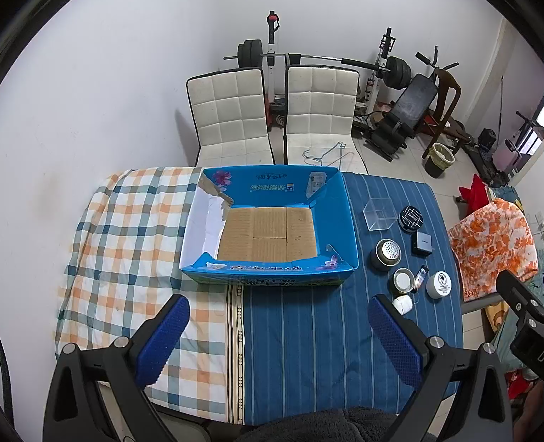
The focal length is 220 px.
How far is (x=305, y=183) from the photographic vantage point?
51.2 cm

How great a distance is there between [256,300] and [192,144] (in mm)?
1268

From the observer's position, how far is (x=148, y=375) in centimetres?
6.2

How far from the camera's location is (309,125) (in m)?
1.13

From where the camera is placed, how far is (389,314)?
86 mm

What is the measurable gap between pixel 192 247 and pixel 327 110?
1.02 meters

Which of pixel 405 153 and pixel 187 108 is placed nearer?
pixel 187 108

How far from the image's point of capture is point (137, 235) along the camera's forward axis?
1.742 ft

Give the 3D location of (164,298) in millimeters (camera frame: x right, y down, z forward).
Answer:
(-255, 179, 445)

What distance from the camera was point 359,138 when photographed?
5.921ft

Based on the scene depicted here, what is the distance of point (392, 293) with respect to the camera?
438mm

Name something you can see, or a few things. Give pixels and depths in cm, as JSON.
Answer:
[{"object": "checked cloth", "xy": [134, 246], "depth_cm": 51.5}, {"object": "open blue cardboard box", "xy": [268, 271], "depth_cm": 37.6}]

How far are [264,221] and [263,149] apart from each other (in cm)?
68.7

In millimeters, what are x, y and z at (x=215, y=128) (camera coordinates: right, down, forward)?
(-311, -507, 1094)

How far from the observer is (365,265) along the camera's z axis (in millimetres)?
475

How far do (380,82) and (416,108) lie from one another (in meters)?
0.41

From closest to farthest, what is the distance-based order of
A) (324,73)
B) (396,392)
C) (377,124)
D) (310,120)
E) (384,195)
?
(396,392), (384,195), (324,73), (310,120), (377,124)

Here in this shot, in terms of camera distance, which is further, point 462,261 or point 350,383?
point 462,261
